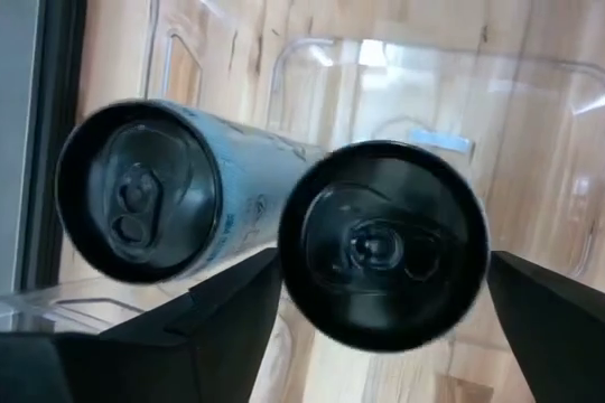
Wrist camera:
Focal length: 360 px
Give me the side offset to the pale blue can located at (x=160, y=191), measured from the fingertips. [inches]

From here, 2.6in left.

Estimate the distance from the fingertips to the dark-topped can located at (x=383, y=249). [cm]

0.9cm away.

